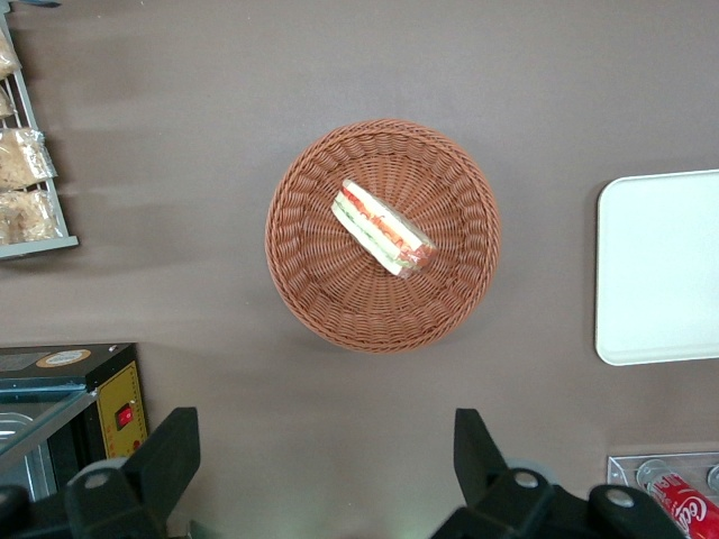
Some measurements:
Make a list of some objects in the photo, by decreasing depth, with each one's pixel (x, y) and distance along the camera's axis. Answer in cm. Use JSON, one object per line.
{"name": "white tray", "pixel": [657, 263], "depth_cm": 60.1}
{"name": "brown wicker basket", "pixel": [321, 274], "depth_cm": 59.8}
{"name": "red soda bottle", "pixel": [691, 510], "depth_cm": 59.7}
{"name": "packaged bread", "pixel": [33, 216], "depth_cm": 56.5}
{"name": "packaged bread", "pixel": [8, 217], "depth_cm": 55.8}
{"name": "packaged bread", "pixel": [25, 161], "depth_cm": 54.9}
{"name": "gray wire rack", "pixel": [14, 250], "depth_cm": 54.3}
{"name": "black yellow toaster oven", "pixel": [64, 409], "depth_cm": 48.6}
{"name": "wrapped sandwich", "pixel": [391, 239], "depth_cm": 48.5}

